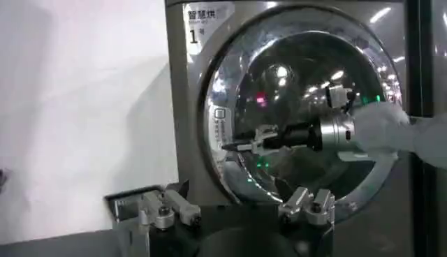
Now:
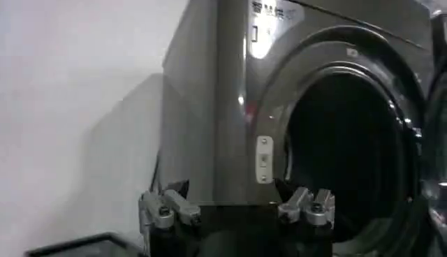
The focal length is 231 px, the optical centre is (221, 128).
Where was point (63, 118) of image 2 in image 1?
[111, 103]
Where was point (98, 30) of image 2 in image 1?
[124, 27]
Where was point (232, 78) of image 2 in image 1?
[179, 73]
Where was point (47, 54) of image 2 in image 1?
[91, 55]
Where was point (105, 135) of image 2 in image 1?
[142, 112]
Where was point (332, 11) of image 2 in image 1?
out of view
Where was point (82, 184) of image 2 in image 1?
[132, 151]
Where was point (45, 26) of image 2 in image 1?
[86, 34]
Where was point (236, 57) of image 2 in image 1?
[180, 57]
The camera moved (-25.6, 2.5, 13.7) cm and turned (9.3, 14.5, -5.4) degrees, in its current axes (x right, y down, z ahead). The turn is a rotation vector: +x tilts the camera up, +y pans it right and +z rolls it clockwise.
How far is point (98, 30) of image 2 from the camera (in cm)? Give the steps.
Match in image 1: (124, 27)
Lens distortion: small
With the camera's turn undone = (124, 27) rotated by (-9.3, -14.5, 5.4) degrees = (64, 46)
Disparity in x = 64 - 98 = -34 px
Pixels from centre = 64 - 221 = -157 px
Depth = (focal length × move right - pixels from centre × move ahead) / disparity = (231 × (-25.6) - (-157) × 13.7) / (-34) = (-5913.6 - (-2150.9)) / (-34) = -3762.7 / (-34) = 110.7 cm
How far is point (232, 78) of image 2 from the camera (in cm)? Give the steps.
Match in image 1: (179, 73)
Lens distortion: small
With the camera's turn undone = (179, 73) rotated by (-9.3, -14.5, 5.4) degrees = (120, 102)
Disparity in x = 120 - 232 = -112 px
Pixels from centre = 120 - 221 = -101 px
Depth = (focal length × move right - pixels from centre × move ahead) / disparity = (231 × (-25.6) - (-101) × 13.7) / (-112) = (-5913.6 - (-1383.7)) / (-112) = -4529.9 / (-112) = 40.4 cm
